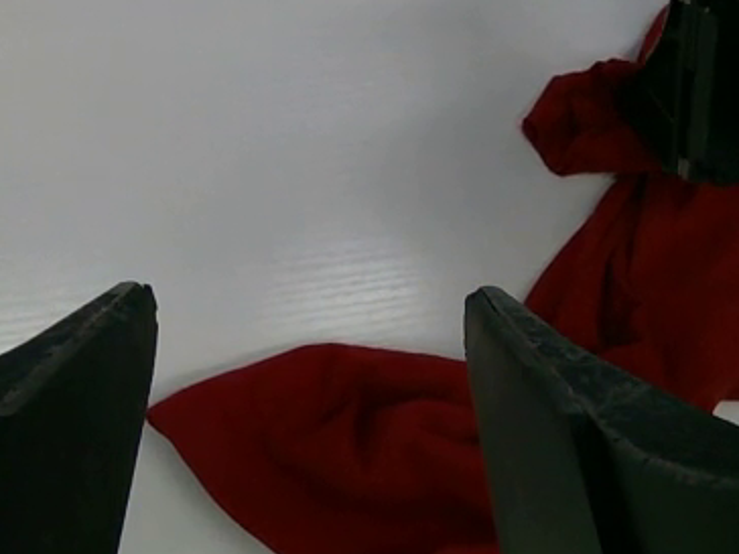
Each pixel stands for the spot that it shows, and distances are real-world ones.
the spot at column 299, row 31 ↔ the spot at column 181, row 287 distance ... 5 inches.
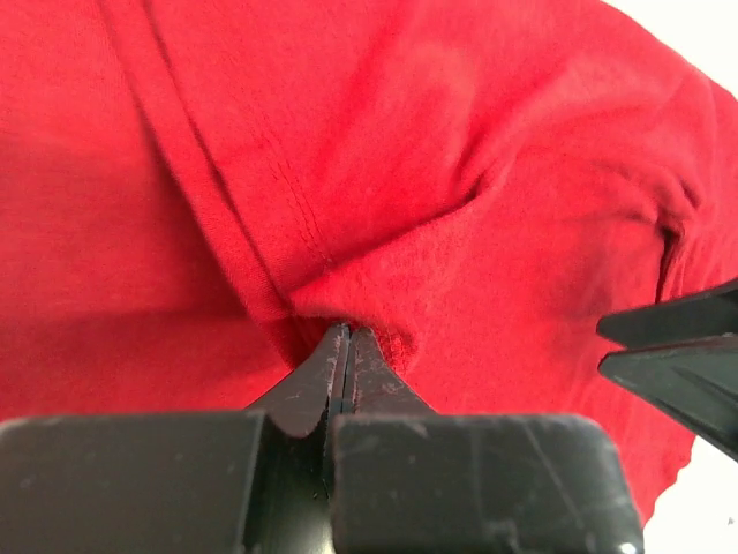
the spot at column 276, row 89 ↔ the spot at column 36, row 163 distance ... 3 inches.
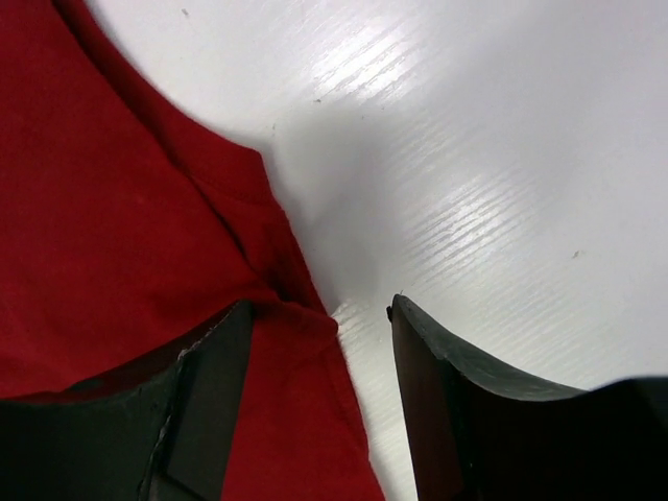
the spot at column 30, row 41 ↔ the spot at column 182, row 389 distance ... 5 inches.
